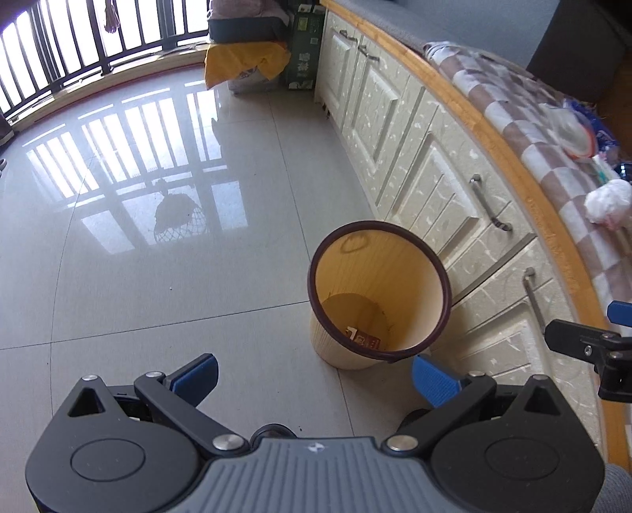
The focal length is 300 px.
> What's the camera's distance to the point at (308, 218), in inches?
Estimated at 32.4 in.
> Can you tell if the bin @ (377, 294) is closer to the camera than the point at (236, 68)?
Yes
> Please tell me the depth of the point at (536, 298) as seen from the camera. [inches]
12.2 in.
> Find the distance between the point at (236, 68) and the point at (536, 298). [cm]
Looks like 122.9 cm.
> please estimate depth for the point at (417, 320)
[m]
Roughly 0.552 m from the viewpoint.
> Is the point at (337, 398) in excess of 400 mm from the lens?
Yes
